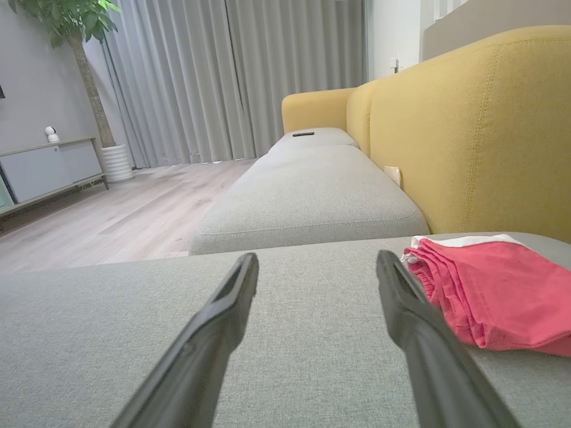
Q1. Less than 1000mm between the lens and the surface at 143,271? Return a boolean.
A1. true

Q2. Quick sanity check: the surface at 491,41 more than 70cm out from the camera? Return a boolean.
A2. false

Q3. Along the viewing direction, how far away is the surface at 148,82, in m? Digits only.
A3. 3.687

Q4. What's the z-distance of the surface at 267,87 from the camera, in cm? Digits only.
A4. 358.2

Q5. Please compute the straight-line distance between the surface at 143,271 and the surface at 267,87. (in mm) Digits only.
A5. 3504

